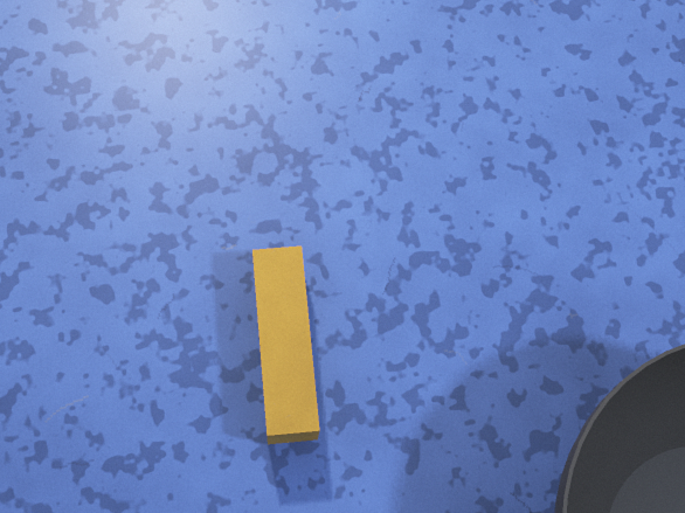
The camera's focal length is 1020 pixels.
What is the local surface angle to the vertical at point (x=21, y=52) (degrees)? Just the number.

90

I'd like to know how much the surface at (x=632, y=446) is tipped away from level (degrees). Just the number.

40

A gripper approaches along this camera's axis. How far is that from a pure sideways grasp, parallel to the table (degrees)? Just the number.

70

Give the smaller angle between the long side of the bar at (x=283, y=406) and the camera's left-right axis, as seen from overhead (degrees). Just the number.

84

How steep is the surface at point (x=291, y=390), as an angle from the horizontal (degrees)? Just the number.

0

